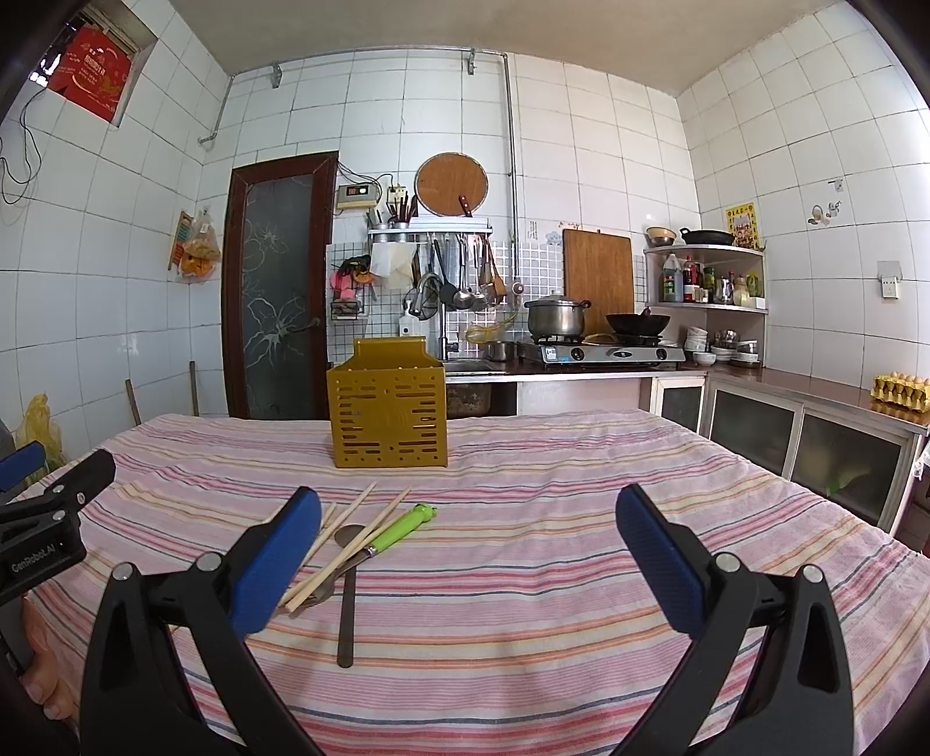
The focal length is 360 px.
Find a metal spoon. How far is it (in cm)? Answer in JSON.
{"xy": [347, 587], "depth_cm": 22.2}
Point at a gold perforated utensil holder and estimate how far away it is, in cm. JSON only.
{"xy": [387, 412], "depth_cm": 44.8}
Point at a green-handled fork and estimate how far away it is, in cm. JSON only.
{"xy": [401, 527], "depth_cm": 29.8}
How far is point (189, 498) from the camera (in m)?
0.31
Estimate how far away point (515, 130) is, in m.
1.63
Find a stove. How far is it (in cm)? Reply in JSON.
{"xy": [599, 352], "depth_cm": 135.2}
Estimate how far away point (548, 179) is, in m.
1.71
